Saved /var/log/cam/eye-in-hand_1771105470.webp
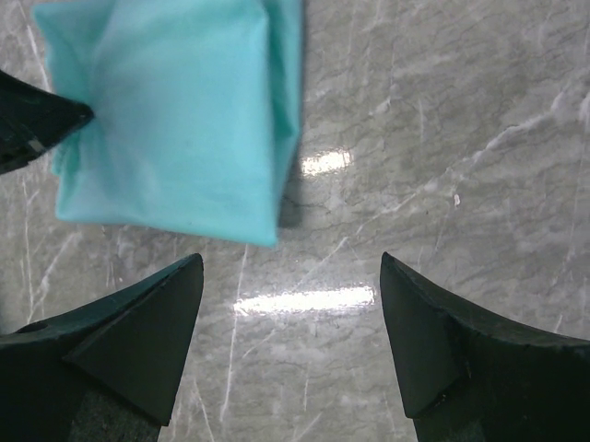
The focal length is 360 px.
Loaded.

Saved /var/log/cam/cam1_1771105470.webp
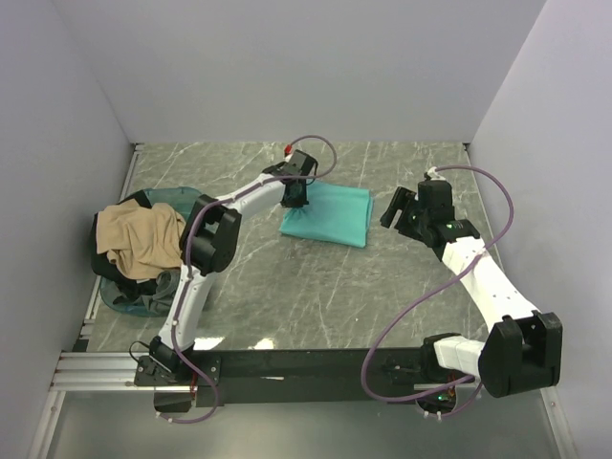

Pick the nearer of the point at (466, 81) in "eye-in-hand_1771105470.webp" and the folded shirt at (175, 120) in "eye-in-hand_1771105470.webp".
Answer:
The point at (466, 81) in "eye-in-hand_1771105470.webp".
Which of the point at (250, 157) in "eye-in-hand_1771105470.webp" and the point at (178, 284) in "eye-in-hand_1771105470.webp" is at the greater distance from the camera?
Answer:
The point at (250, 157) in "eye-in-hand_1771105470.webp".
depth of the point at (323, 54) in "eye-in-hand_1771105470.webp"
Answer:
Around 270 mm.
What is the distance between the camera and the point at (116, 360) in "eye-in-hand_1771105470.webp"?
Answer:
Around 82 mm.
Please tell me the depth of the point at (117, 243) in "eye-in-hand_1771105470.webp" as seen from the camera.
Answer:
Around 370 mm.
